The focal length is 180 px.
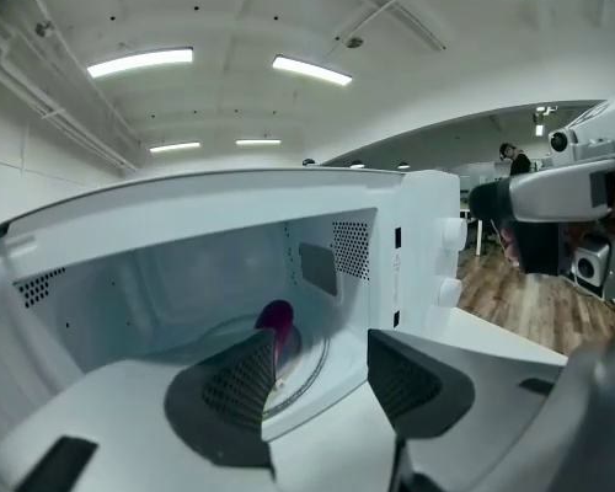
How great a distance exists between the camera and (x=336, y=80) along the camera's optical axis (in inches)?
88.33

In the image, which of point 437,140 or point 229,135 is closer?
point 437,140

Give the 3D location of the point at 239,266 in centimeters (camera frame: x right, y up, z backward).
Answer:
(-14.2, -4.2, -37.7)

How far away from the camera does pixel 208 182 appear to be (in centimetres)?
9.6

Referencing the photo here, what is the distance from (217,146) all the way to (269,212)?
6.174m

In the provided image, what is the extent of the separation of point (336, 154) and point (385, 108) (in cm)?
173.9

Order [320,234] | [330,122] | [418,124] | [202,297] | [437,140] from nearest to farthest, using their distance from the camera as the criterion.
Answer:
[320,234], [202,297], [418,124], [437,140], [330,122]

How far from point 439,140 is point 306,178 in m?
5.027

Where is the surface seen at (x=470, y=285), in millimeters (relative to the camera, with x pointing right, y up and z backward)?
(1783, -451, -1596)

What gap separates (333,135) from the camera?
433.6cm

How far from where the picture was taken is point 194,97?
10.282 ft

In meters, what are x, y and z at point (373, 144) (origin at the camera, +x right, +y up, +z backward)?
(1.421, 2.250, -3.633)

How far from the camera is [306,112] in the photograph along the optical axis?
182.52 inches

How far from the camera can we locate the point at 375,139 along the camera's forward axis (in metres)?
3.442

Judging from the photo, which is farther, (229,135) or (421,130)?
(229,135)

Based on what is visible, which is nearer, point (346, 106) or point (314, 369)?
point (314, 369)

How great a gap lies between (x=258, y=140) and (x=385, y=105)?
355.3 centimetres

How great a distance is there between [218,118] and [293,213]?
592.3 cm

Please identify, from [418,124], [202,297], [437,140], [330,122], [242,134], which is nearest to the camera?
[202,297]

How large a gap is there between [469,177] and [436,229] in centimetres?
492.2

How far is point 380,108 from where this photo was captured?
3.054 meters

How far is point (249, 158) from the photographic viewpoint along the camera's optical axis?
208.39 inches

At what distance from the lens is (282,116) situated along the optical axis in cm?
479.7
